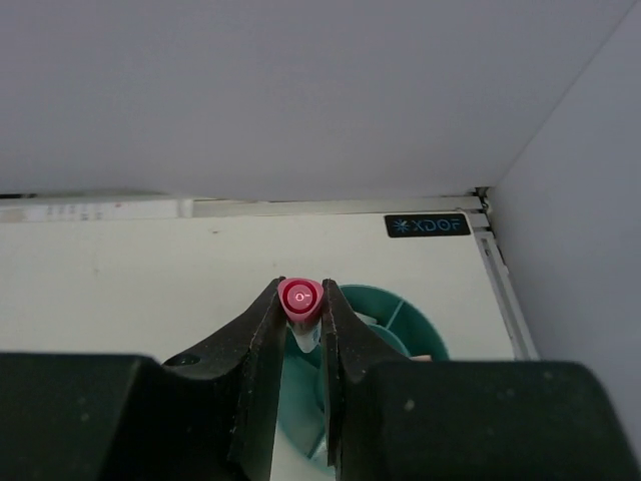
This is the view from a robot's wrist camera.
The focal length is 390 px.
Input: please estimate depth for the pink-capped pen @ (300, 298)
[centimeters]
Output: 13.0 cm
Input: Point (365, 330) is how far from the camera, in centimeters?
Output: 9.6 cm
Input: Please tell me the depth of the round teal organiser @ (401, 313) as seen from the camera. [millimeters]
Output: 347 mm
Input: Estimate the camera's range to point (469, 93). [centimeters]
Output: 40.9 cm
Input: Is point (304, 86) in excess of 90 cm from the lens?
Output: nope
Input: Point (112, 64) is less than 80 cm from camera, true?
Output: yep
